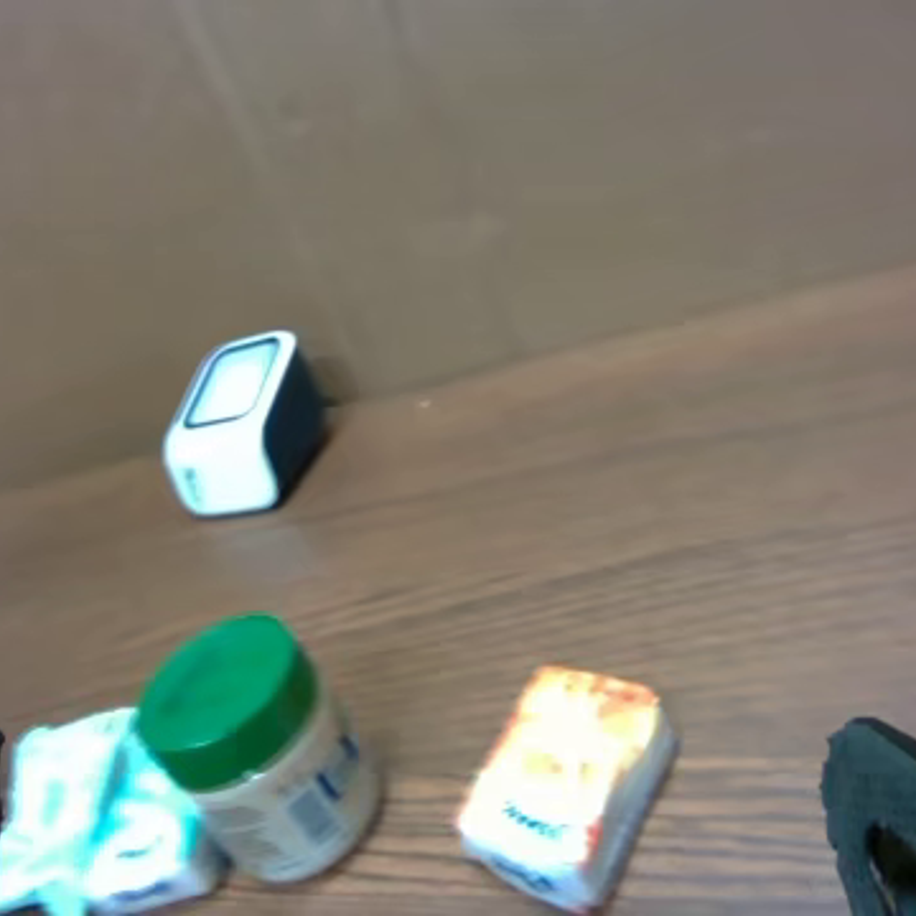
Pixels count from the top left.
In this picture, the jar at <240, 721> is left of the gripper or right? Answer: Left, I think.
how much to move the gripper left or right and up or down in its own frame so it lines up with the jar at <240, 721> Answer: Move 6.6 centimetres to the left and 12.7 centimetres down.
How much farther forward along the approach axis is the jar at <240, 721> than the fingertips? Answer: 14.4 centimetres.
